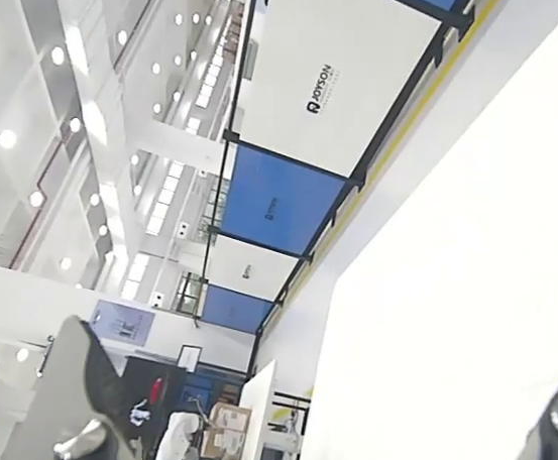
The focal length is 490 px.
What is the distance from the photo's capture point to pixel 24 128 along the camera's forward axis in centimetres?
519.9

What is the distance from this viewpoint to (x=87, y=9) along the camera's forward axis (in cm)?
511.4

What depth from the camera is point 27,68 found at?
16.421ft

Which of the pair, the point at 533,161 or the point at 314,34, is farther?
the point at 314,34

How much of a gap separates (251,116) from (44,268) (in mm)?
3710

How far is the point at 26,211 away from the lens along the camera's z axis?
5.552 metres

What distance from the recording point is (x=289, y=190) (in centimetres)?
370.1

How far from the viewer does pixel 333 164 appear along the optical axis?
11.028 feet

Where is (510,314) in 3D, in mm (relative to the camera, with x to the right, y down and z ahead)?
(190, 68, 340)

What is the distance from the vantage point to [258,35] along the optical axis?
109.41 inches

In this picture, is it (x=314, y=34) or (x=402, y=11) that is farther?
(x=314, y=34)

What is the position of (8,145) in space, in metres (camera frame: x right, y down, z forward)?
(-2.653, -0.798, 5.116)

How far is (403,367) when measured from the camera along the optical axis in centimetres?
49.6

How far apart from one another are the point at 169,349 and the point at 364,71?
11.967ft

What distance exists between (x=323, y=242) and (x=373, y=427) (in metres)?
3.530

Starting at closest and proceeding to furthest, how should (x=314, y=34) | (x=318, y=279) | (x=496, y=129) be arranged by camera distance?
(x=496, y=129) < (x=314, y=34) < (x=318, y=279)

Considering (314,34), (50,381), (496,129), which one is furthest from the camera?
(314,34)

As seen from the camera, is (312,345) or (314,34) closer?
(314,34)

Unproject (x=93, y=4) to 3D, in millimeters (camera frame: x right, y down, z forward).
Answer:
(-1763, -2188, 5153)

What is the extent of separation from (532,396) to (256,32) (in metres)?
2.775

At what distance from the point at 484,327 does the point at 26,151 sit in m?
5.665

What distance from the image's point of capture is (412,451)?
0.414 m

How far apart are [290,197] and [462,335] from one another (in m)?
3.396
